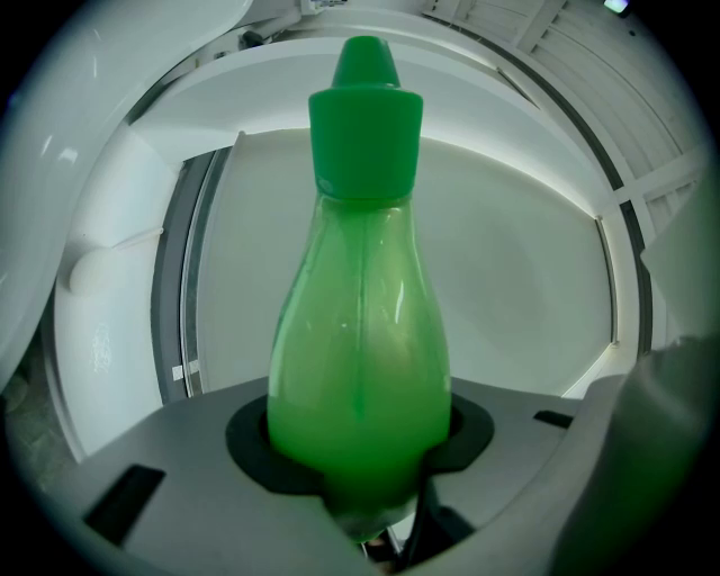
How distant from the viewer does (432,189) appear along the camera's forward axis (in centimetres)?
26.4

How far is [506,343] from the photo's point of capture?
0.755ft

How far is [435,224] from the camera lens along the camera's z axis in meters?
0.253

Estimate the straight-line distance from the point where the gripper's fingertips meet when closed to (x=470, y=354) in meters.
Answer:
0.205

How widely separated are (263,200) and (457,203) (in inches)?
13.76

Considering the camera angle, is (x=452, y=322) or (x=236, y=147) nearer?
(x=452, y=322)

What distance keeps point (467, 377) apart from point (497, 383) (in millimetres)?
73

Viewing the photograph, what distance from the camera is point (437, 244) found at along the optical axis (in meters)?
0.247

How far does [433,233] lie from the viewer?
25.0 cm

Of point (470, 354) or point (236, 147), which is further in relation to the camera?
point (236, 147)

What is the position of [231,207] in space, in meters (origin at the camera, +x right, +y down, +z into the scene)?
(-0.247, -0.155, 0.264)

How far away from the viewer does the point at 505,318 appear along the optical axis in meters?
0.236

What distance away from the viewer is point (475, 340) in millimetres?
228

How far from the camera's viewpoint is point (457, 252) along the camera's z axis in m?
0.248

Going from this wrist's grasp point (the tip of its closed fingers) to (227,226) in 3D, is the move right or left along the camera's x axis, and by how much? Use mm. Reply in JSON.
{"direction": "left", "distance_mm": 251}

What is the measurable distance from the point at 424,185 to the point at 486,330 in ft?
0.878

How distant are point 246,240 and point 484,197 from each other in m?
0.454

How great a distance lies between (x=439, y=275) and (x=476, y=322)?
97 mm

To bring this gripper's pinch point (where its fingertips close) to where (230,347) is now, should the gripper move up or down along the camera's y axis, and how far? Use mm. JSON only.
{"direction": "down", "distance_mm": 43}

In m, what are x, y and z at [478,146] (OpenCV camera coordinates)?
(0.296, -0.352, 0.297)

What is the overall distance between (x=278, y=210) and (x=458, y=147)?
411 millimetres

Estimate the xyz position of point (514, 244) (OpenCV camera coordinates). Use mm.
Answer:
(304, -85, 260)

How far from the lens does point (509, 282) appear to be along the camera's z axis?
0.809 ft

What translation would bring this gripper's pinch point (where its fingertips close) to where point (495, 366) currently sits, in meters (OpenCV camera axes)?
(0.217, 0.076, 0.113)
